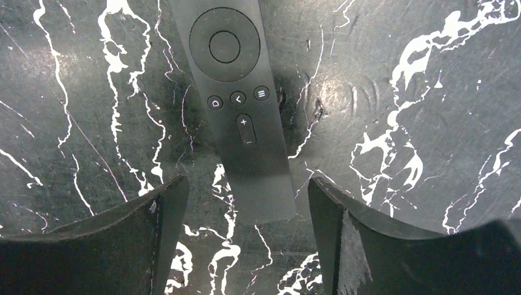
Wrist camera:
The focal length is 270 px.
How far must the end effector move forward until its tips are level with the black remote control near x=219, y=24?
Approx. 1.4 in.

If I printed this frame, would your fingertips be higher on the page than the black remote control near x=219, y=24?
No.

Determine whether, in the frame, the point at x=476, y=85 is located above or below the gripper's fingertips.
Above.

